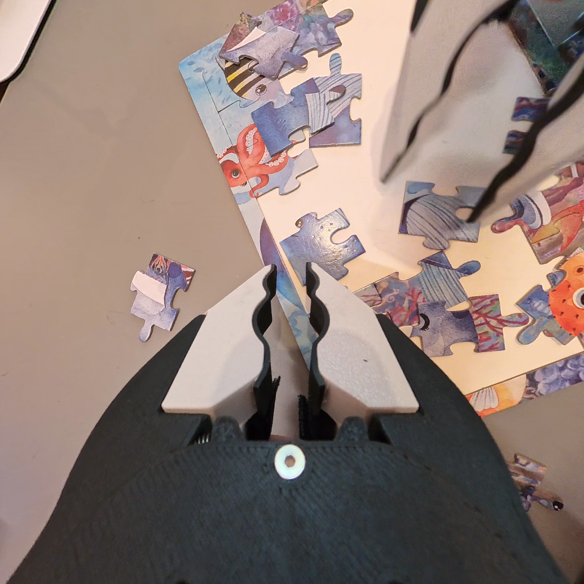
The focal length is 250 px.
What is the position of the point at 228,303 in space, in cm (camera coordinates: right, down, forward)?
(-2.6, 0.5, 10.0)

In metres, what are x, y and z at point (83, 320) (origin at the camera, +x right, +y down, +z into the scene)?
(-0.154, 0.021, 0.182)

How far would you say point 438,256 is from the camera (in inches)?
6.04

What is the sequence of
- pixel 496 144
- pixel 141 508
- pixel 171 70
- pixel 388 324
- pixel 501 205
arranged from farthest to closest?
1. pixel 171 70
2. pixel 496 144
3. pixel 501 205
4. pixel 388 324
5. pixel 141 508

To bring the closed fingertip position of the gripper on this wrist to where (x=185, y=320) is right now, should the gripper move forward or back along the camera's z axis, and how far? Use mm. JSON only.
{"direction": "forward", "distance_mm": 21}

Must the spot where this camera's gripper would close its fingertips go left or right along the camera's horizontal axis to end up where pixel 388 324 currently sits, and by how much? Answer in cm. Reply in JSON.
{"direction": "right", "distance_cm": 3.5}

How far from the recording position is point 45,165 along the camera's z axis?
18.9 centimetres

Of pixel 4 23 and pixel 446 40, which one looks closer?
pixel 446 40

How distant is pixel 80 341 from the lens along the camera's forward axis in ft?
0.595

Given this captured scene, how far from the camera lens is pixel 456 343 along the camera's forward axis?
5.98 inches

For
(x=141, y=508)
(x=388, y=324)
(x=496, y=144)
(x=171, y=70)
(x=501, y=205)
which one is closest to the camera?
(x=141, y=508)

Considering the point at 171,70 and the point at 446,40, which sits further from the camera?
the point at 171,70

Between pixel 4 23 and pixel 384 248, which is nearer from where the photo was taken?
pixel 384 248

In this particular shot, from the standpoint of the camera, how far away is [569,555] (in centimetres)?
14.0

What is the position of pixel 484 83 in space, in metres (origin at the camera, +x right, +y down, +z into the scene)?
(0.120, -0.130, 0.153)

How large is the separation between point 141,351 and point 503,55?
306mm

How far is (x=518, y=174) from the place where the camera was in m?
0.110

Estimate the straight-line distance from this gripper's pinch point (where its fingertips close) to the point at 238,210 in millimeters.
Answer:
59

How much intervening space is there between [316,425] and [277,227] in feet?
0.437

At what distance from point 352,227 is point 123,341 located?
0.181 metres

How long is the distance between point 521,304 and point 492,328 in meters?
0.021

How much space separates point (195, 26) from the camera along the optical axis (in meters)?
0.177

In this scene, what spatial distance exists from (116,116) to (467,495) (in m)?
0.274

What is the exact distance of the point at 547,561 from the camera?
0.041 metres

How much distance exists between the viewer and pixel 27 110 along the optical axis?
0.192 m

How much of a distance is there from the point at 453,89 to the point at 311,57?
3.77 inches

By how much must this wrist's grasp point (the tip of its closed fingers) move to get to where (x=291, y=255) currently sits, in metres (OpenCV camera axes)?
(0.000, -0.009, 0.013)
